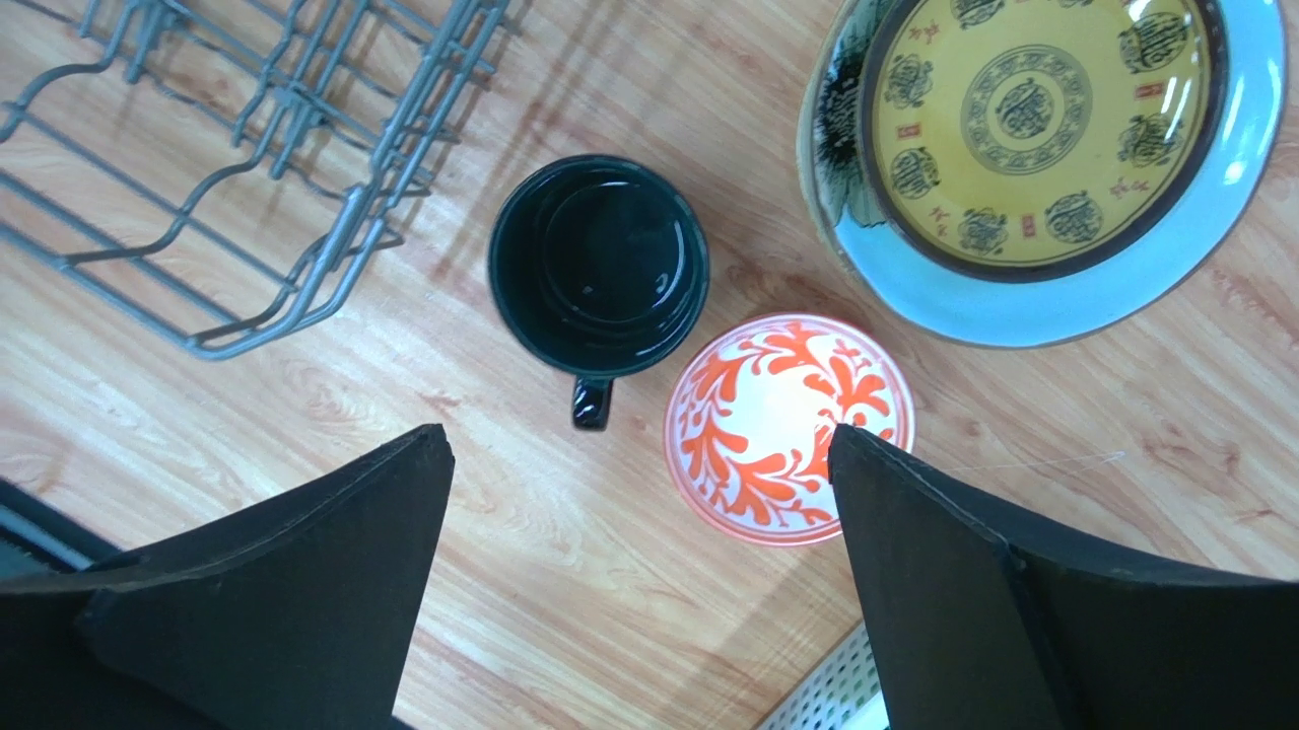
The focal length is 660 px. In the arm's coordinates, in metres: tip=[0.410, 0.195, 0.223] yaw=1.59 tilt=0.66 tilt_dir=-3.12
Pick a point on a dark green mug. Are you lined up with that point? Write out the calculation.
Dark green mug: at (597, 257)
Spot straight below the gripper: (646, 319)
Error right in the image ~ -0.024 m
Error up in the image ~ 0.029 m
Image right, in the arm's axes = (cos(yaw), sin(yaw)) = (cos(1.59), sin(1.59)) = (-0.019, 1.000)
Image up, in the arm's axes = (-sin(yaw), cos(yaw)) = (-1.000, -0.019)
Move = error right * image right + error up * image up = -0.024 * (-0.019, 1.000) + 0.029 * (-1.000, -0.019) = (-0.029, -0.025) m
Target = tip + move = (0.410, 0.195) + (-0.029, -0.025) = (0.381, 0.170) m
Length of the move = sqrt((-0.029)**2 + (-0.025)**2) = 0.038 m
Lined up (within 0.02 m)? 0.038 >= 0.02, so no
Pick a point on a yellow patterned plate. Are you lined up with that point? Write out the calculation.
Yellow patterned plate: at (1043, 99)
Spot straight below the gripper: (646, 319)
Error right in the image ~ 0.179 m
Error up in the image ~ 0.099 m
Image right, in the arm's axes = (cos(yaw), sin(yaw)) = (cos(1.59), sin(1.59)) = (-0.019, 1.000)
Image up, in the arm's axes = (-sin(yaw), cos(yaw)) = (-1.000, -0.019)
Move = error right * image right + error up * image up = 0.179 * (-0.019, 1.000) + 0.099 * (-1.000, -0.019) = (-0.102, 0.177) m
Target = tip + move = (0.410, 0.195) + (-0.102, 0.177) = (0.308, 0.372) m
Length of the move = sqrt((-0.102)**2 + 0.177**2) = 0.204 m
Lined up (within 0.02 m)? 0.204 >= 0.02, so no
